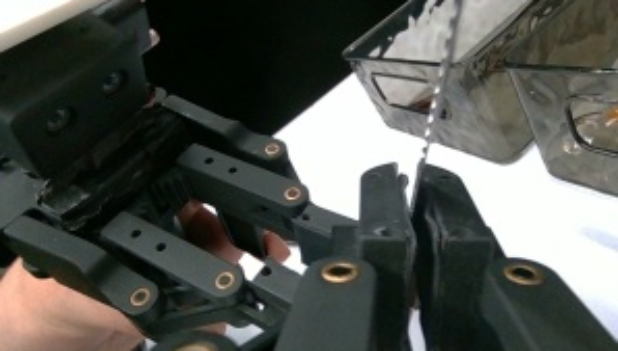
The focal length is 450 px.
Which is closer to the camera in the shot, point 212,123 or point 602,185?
point 212,123

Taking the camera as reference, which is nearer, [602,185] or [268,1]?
[602,185]

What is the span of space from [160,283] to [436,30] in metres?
0.346

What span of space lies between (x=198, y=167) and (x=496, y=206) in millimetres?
175

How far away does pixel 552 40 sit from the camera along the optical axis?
8.94 inches

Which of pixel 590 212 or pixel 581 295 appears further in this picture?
pixel 590 212

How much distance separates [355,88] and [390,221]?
447mm

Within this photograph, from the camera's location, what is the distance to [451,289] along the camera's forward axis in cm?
7.5

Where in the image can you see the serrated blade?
(444, 73)

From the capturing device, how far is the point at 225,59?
1.042m

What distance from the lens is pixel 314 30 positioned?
43.13 inches

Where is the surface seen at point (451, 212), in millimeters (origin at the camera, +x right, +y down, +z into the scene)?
(26, 7, 80)

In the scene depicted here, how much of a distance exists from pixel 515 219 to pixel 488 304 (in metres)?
0.190

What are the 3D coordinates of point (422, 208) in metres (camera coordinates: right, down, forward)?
(0.023, 0.007, 0.088)

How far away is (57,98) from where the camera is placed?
132 mm

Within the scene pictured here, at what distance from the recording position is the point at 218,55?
1.034 meters

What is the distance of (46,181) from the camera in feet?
0.476

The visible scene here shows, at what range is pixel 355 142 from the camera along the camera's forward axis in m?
0.412
